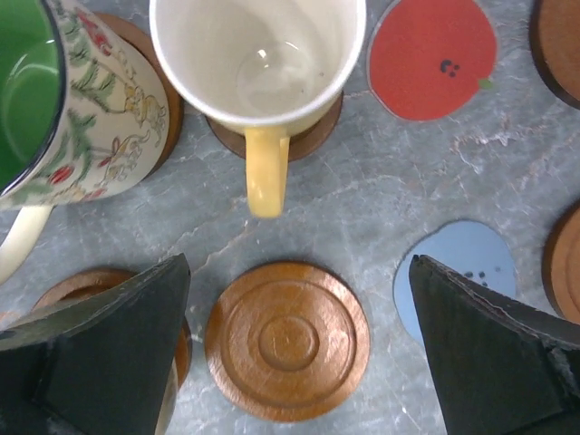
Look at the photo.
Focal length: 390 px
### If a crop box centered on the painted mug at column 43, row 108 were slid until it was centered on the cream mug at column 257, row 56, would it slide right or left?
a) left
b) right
b

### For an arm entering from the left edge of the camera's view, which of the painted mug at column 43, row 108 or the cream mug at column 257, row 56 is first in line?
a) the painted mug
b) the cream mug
a

